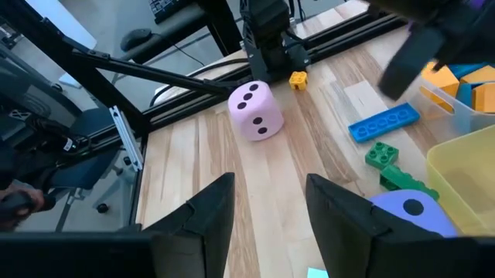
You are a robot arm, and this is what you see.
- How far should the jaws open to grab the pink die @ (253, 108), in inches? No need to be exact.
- Looks like 3 in.
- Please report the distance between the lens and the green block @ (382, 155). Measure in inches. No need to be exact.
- About 14 in.
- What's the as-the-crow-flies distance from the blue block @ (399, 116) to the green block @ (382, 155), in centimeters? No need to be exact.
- Straight line: 8 cm.
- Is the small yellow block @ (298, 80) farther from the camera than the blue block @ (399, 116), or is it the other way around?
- The small yellow block is further.
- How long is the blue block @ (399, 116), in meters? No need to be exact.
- Somewhere around 0.10 m.
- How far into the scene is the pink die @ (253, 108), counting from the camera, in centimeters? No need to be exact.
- The pink die @ (253, 108) sits about 42 cm away.
